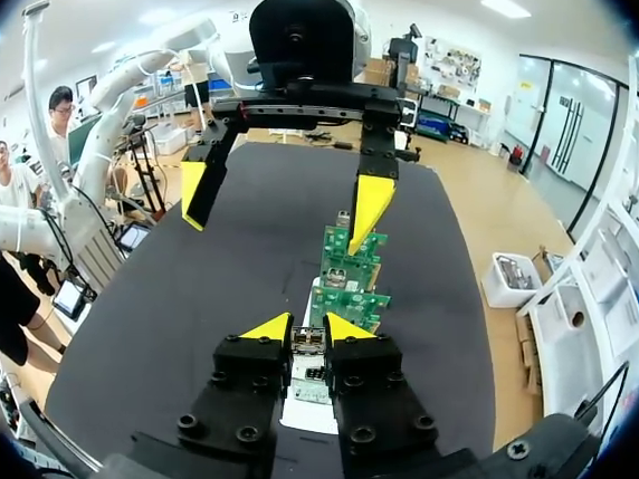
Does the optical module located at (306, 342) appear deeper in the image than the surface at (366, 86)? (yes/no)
no
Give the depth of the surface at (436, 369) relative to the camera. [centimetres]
25.9 cm
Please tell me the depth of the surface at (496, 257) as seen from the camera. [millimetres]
1168 mm
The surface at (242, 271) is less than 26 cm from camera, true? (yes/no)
no
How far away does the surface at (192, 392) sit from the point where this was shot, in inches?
8.6 in
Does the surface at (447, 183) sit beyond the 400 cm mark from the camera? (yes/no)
no
